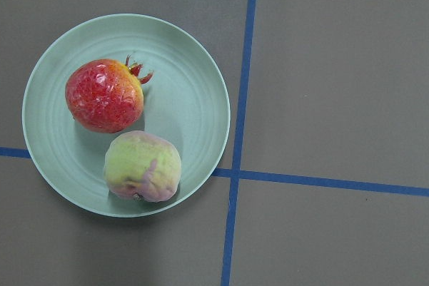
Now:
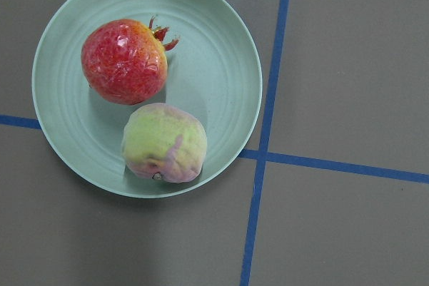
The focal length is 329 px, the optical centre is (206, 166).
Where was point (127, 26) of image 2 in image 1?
[104, 65]
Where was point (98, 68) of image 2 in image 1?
[79, 102]
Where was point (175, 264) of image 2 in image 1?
[158, 279]
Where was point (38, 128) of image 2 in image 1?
[28, 157]
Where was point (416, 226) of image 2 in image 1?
[382, 233]
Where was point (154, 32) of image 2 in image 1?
[130, 68]
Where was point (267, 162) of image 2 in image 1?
[240, 180]
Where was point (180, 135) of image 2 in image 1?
[155, 158]
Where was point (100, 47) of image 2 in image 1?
[81, 85]
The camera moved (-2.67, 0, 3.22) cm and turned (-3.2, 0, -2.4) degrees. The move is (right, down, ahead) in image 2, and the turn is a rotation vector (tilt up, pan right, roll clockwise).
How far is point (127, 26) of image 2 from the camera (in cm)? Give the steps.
Match in image 1: (104, 65)
Lens distortion: small
Corrected for the turn = (104, 65) rotated by (3.2, 0, 2.4) degrees = (107, 40)
Disparity in x = 107 - 127 = -20 px
Pixels from centre = 107 - 206 = -99 px
Depth = (focal length * move right - pixels from centre * move ahead) / disparity = (329 * (-2.67) - (-99) * 3.22) / (-20) = (-878.43 - (-318.78)) / (-20) = -559.65 / (-20) = 28.0 cm
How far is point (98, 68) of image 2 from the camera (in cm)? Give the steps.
Match in image 1: (79, 102)
Lens distortion: small
Corrected for the turn = (79, 102) rotated by (3.2, 0, 2.4) degrees = (81, 77)
Disparity in x = 81 - 98 = -17 px
Pixels from centre = 81 - 206 = -125 px
Depth = (focal length * move right - pixels from centre * move ahead) / disparity = (329 * (-2.67) - (-125) * 3.22) / (-17) = (-878.43 - (-402.5)) / (-17) = -475.93 / (-17) = 28.0 cm
